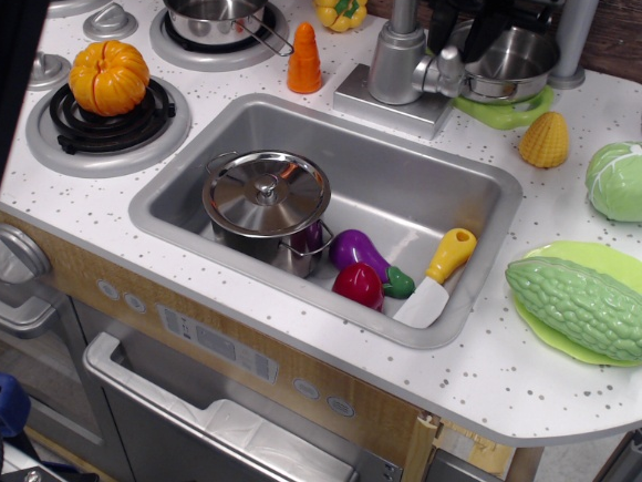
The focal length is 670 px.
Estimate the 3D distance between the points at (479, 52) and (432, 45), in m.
0.034
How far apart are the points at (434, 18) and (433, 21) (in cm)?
0.4
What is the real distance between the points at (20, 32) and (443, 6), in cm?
35.4
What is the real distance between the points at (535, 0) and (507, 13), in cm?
1.9
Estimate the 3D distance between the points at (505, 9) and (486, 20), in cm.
1.5
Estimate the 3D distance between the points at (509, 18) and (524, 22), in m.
0.016
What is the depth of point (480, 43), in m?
0.470
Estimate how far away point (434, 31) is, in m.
0.473
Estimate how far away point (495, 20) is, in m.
0.450
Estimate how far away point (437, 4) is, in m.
0.454
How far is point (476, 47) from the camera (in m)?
0.474
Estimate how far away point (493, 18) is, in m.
0.449
